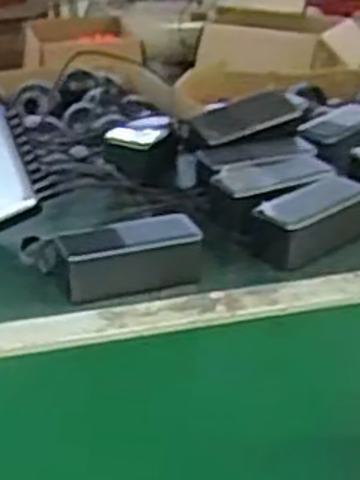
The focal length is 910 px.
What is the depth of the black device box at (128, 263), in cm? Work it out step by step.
Endpoints: (57, 271), (202, 245)
Actual span ≈ 13.8 cm
Span in the image = √((202 − 57)² + (271 − 245)²) = 147 px
Depth = focal length × actual span ÷ span in the image = 910 × 13.8 ÷ 147 = 85.4 cm
